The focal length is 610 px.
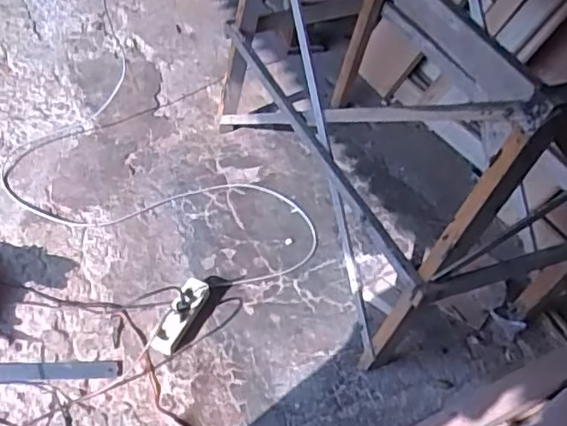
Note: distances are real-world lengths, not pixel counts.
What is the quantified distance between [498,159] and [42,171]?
1.222 metres

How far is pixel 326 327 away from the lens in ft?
5.061

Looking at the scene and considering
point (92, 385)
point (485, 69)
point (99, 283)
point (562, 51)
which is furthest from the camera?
point (562, 51)

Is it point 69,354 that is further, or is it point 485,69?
point 69,354

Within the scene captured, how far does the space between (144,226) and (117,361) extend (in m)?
0.412

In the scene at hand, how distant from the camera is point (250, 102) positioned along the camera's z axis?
2.095 m

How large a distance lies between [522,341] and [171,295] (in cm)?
84.9

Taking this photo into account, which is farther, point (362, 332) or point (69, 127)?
point (69, 127)

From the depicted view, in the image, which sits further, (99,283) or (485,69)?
(99,283)

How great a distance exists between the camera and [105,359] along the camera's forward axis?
134.8cm

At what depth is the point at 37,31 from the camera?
2.102 m

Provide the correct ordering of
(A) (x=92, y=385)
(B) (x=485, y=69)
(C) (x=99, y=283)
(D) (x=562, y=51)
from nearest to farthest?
1. (B) (x=485, y=69)
2. (A) (x=92, y=385)
3. (C) (x=99, y=283)
4. (D) (x=562, y=51)

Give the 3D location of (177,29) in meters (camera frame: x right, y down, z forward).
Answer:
(-0.398, -0.669, 2.214)

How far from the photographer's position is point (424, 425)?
139.9 centimetres

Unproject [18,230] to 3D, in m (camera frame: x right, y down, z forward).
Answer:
(-0.716, 0.047, 1.528)

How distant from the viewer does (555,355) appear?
61.85 inches

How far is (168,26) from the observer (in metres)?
2.229

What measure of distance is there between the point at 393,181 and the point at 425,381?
24.42 inches

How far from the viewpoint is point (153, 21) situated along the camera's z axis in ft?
7.573

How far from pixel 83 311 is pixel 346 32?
1343mm

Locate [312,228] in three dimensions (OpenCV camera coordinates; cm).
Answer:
(6.4, 4.6, 173.0)

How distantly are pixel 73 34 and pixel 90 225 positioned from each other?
90.5 cm

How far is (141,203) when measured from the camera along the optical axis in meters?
1.672
